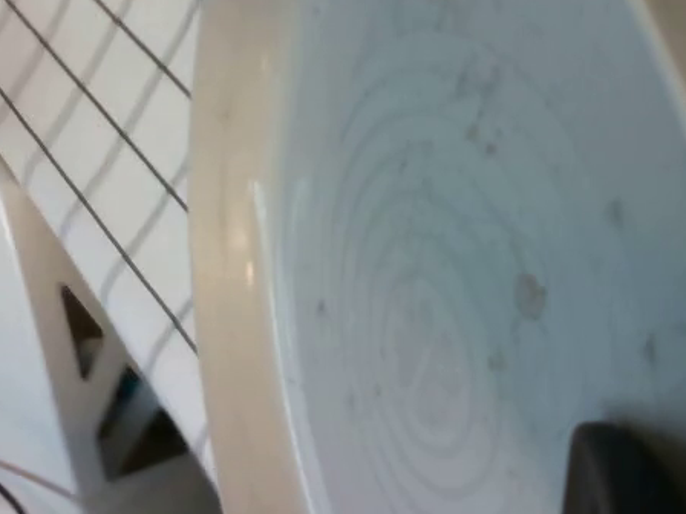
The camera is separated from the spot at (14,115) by 19.8 inches.
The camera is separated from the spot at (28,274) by 19.2 inches.
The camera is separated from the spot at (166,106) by 16.7 inches.
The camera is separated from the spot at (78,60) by 18.6 inches.
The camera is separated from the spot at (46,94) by 19.2 inches.
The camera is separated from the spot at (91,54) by 18.4 inches.
